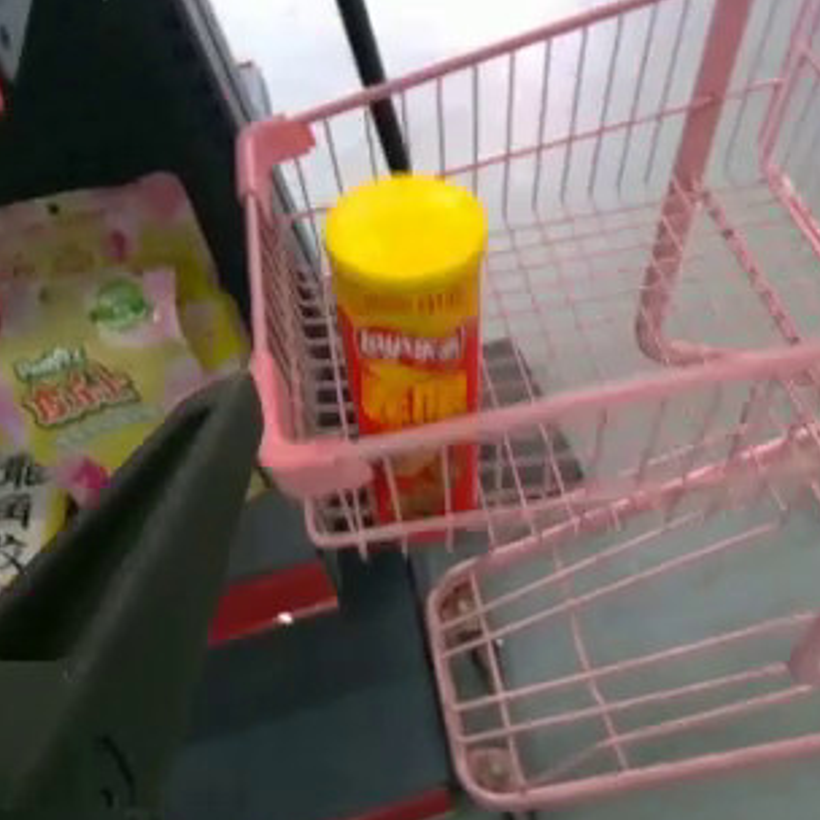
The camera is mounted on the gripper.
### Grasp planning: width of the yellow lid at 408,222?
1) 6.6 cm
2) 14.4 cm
1

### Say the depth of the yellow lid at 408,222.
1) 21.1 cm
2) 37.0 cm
2

